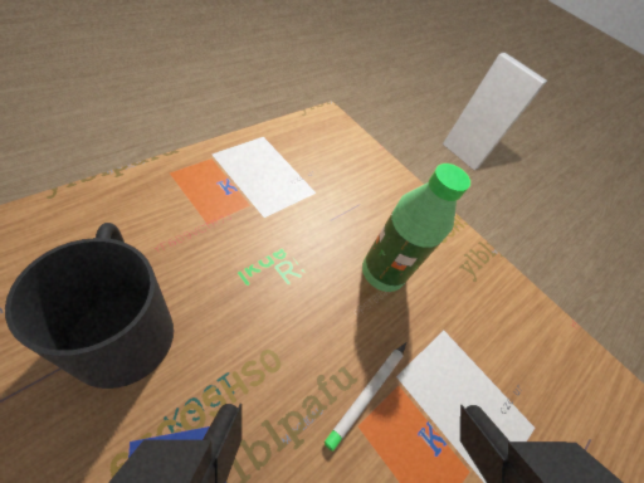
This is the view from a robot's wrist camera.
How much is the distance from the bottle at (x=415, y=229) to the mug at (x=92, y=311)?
0.297 m

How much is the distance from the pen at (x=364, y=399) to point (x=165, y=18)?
2.199 m

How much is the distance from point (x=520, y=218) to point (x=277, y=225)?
1.458 m

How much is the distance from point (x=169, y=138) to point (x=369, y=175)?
1.125 m

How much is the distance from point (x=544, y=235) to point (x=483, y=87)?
0.690 m

